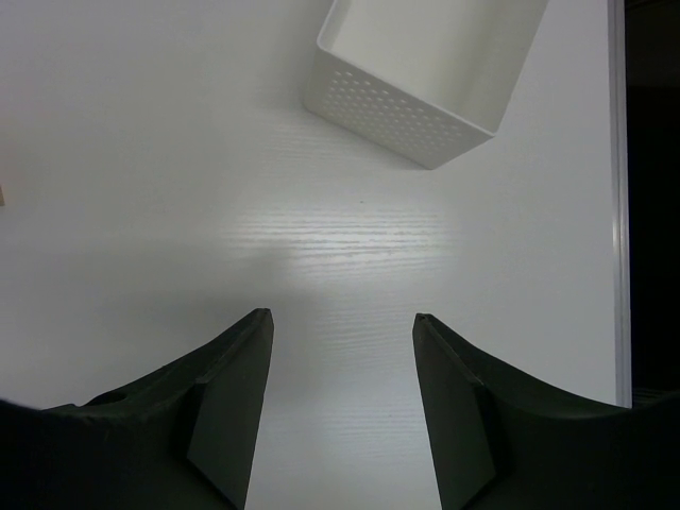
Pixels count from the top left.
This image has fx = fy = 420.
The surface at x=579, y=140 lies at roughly 37.0 centimetres from the camera.
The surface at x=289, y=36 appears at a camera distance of 32.4 centimetres.
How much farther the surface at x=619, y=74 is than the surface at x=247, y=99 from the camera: 6.1 centimetres.
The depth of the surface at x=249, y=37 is 31.9 centimetres.
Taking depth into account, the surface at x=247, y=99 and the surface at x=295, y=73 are 4.3 centimetres apart.
